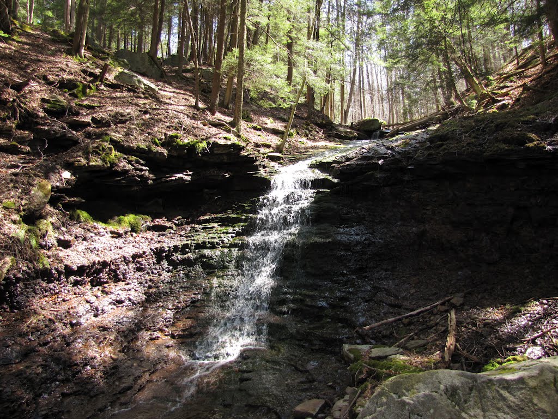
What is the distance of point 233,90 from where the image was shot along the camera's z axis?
1770 cm

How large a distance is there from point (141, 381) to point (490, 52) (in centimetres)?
2467

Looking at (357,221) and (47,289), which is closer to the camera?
(47,289)

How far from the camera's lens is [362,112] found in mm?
29797

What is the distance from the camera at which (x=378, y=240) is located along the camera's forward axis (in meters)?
8.23

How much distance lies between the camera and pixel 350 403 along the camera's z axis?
385 centimetres

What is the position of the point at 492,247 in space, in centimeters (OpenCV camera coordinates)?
(543, 97, 733)

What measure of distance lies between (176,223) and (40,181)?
3776 millimetres

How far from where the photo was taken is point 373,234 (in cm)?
840

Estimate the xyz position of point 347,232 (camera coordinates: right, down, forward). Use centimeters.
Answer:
(201, 68, 850)

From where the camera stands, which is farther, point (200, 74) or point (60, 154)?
point (200, 74)

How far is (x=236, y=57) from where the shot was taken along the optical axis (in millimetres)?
12617

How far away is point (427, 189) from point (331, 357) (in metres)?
5.60

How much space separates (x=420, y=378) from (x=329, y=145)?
1461 centimetres

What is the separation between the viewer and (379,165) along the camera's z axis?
9117 millimetres

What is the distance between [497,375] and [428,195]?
671cm

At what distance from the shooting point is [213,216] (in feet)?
33.1

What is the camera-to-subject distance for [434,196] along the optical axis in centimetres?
838

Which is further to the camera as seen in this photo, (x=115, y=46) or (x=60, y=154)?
(x=115, y=46)

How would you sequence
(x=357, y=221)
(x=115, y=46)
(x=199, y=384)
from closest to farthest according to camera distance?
1. (x=199, y=384)
2. (x=357, y=221)
3. (x=115, y=46)

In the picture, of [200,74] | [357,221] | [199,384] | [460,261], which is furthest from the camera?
[200,74]

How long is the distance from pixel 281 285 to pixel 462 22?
11.1 metres

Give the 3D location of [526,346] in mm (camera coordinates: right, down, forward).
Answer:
(3516, 1942, 4109)
